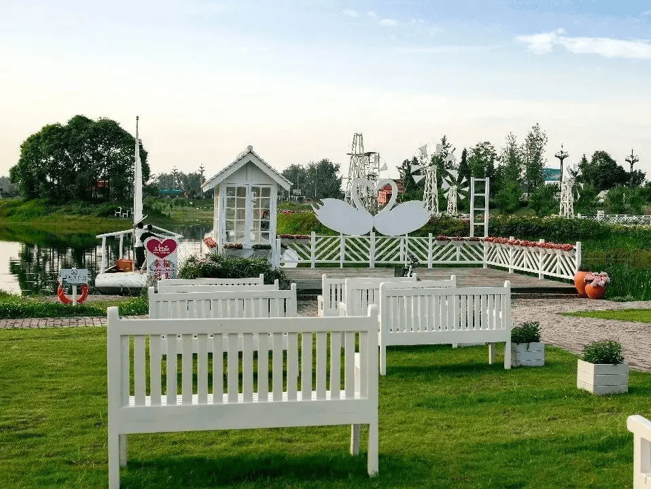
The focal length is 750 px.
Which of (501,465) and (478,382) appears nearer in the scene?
(501,465)

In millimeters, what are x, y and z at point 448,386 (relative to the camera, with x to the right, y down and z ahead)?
(1080, 1247, 6566)

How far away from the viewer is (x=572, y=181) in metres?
40.1

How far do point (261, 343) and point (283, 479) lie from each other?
761 mm

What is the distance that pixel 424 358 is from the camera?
8.07 metres

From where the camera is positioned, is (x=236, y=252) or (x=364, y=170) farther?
(x=364, y=170)

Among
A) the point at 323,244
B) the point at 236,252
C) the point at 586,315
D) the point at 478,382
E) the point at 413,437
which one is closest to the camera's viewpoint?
the point at 413,437

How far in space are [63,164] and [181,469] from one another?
66.1 meters

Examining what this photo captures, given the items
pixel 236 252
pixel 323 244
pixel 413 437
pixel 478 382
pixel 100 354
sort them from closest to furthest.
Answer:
1. pixel 413 437
2. pixel 478 382
3. pixel 100 354
4. pixel 236 252
5. pixel 323 244

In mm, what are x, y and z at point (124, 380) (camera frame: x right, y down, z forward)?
(-1114, 753, 4145)

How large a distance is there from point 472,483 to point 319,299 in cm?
554

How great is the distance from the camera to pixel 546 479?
422 cm

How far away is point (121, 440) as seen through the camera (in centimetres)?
437

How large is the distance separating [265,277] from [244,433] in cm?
940

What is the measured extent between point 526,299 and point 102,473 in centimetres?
1271

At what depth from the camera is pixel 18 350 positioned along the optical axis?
8.20 meters

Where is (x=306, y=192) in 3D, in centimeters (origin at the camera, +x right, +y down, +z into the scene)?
(-199, -554, 7994)

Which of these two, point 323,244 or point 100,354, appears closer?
point 100,354

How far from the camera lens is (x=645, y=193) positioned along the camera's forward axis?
171 feet

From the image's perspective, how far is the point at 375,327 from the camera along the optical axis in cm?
431

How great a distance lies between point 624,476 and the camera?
4.25 m

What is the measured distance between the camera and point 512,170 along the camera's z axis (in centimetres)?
5303

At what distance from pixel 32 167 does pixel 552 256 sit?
5614 cm
